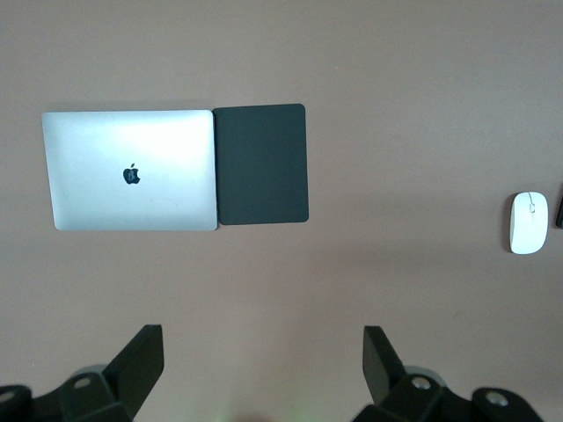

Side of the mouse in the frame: right.
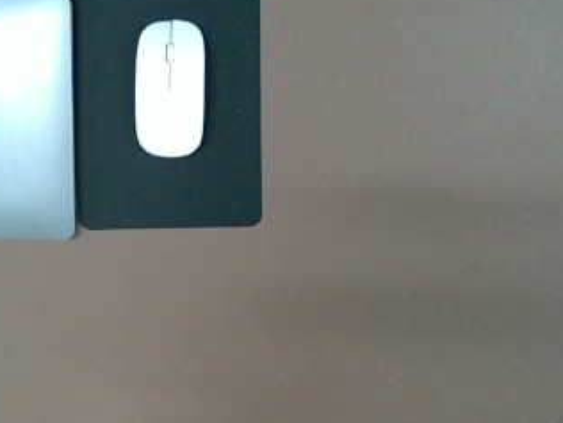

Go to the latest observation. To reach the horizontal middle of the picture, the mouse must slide right.
